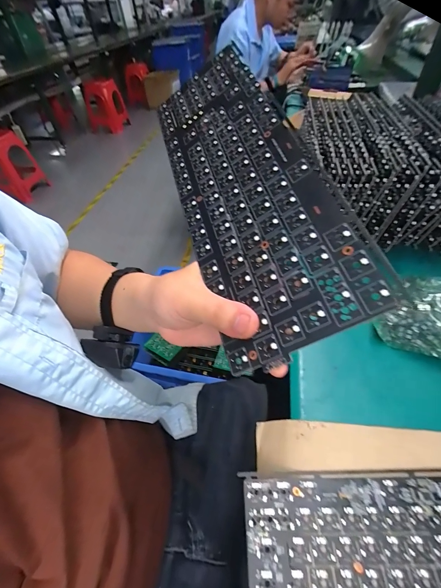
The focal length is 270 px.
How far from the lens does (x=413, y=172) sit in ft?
1.15

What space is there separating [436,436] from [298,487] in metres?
0.15

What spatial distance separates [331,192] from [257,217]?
0.21m

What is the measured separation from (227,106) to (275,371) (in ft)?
0.91

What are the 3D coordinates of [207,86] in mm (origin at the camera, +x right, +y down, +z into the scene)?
(-16, -249, 329)

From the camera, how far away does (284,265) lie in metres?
0.20

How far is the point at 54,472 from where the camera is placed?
0.21m

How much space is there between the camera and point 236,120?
27.7 cm

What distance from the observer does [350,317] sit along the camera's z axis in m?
0.17

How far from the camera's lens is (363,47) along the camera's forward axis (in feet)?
3.68

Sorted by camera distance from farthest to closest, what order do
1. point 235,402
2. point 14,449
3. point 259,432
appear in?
point 235,402 → point 259,432 → point 14,449

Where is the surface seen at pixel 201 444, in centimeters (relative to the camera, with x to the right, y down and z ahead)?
(-2.8, 22.5, 40.9)

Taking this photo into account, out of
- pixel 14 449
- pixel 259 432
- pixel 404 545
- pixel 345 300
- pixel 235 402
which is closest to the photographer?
pixel 345 300

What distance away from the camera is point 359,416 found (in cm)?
30.4

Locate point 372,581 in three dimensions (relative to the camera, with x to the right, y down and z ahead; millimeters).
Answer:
(115, 217, 207)

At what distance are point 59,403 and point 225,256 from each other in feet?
0.59

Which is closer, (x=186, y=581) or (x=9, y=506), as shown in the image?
(x=9, y=506)

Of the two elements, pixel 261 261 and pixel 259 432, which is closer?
pixel 261 261

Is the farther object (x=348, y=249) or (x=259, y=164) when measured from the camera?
(x=259, y=164)

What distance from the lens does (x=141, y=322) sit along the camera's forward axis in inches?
11.20

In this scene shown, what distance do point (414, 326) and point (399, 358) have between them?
0.149 feet

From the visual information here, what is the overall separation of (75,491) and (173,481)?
0.529ft

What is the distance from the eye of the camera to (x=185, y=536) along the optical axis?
0.33 metres
